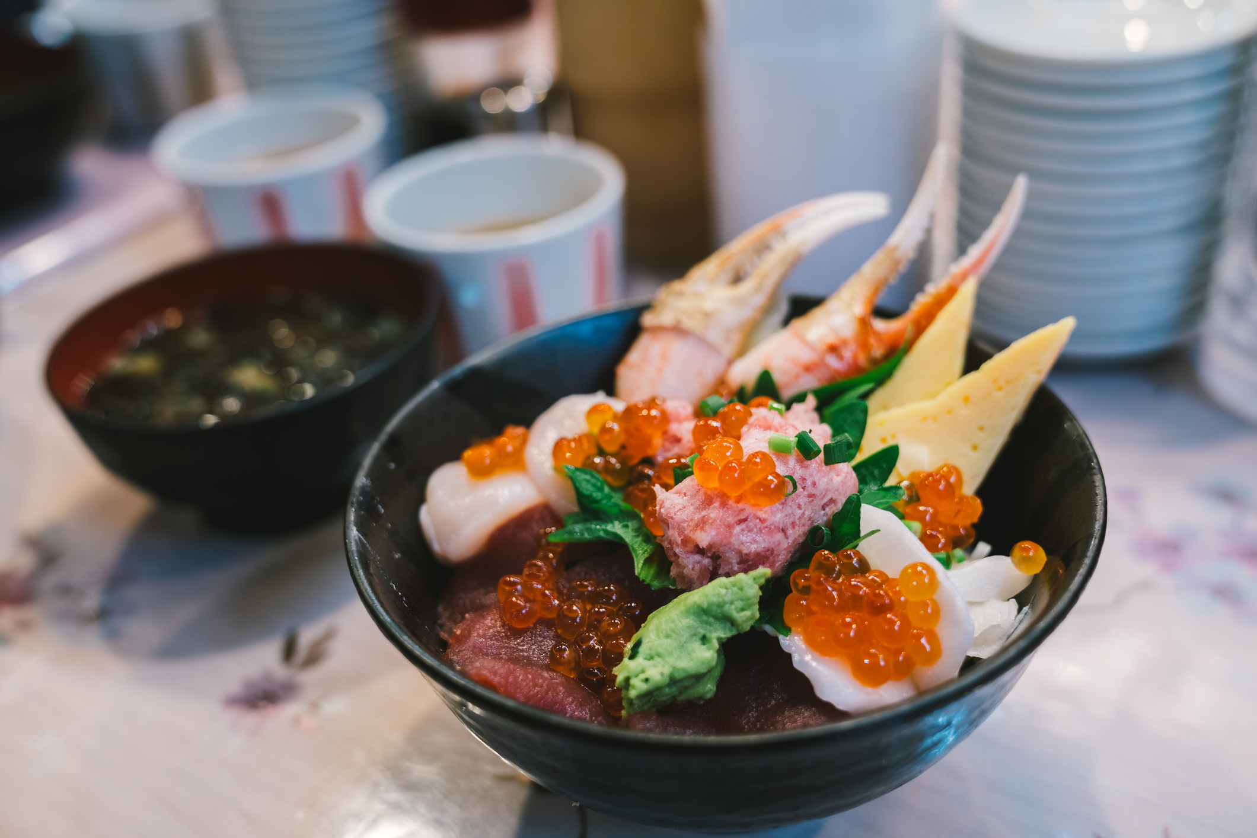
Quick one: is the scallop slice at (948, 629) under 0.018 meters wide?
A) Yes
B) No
B
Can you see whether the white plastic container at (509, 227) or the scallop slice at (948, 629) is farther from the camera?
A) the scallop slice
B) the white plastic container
B
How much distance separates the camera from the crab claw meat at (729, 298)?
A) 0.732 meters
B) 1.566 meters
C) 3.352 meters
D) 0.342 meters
D
